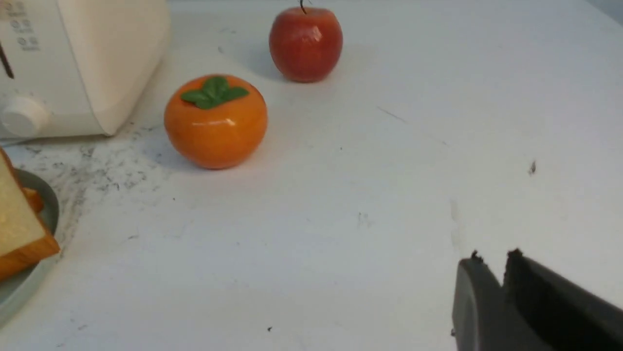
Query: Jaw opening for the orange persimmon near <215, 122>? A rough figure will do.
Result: 8cm.
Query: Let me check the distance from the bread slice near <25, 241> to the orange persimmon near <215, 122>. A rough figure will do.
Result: 14cm.
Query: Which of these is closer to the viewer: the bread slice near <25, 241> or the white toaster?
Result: The bread slice.
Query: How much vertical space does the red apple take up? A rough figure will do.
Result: 7cm.
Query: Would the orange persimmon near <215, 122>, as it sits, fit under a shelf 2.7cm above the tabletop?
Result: No.
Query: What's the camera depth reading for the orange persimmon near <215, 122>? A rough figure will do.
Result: 33cm.
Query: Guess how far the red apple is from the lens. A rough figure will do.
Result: 44cm.
